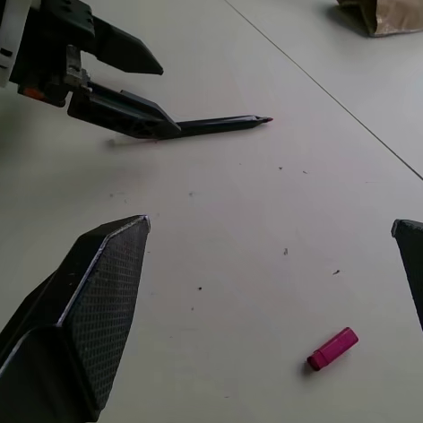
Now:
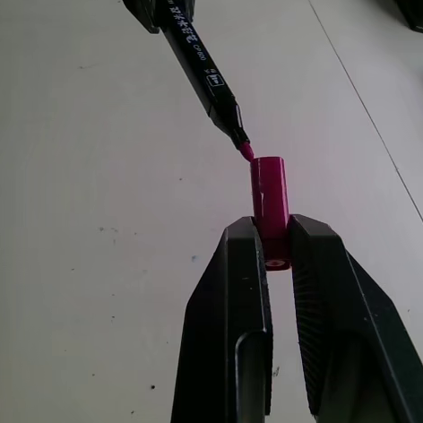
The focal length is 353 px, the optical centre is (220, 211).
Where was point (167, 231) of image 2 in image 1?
[165, 185]
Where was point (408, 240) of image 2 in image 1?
[350, 134]
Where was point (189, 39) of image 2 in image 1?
moved
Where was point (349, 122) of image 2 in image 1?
[271, 62]
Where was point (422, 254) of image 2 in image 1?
[364, 141]
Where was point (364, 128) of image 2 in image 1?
[284, 63]
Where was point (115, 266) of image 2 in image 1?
hidden
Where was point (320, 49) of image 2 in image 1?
[224, 12]
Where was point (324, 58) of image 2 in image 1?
[231, 18]
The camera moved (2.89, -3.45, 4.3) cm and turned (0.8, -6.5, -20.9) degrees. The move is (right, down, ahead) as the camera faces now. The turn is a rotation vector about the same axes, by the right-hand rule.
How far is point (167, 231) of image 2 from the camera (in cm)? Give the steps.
In image 1: (165, 185)
Lens distortion: small
Corrected for the turn = (165, 185) rotated by (-0.8, 6.5, 20.9) degrees = (216, 180)
Shift in y = 180 - 231 = -51 px
Pixels from centre = 180 - 211 = -31 px
Depth = (focal length * move down - pixels from centre * move ahead) / shift = (353 * (-3.45) - (-31) * 4.3) / (-51) = (-1217.85 - (-133.3)) / (-51) = -1084.55 / (-51) = 21.3 cm
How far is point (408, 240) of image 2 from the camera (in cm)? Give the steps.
In image 1: (350, 134)
Lens distortion: small
Corrected for the turn = (350, 134) rotated by (-0.8, 6.5, 20.9) degrees = (416, 197)
Shift in y = 197 - 240 = -43 px
Pixels from centre = 197 - 211 = -14 px
Depth = (focal length * move down - pixels from centre * move ahead) / shift = (353 * (-3.45) - (-14) * 4.3) / (-43) = (-1217.85 - (-60.2)) / (-43) = -1157.65 / (-43) = 26.9 cm
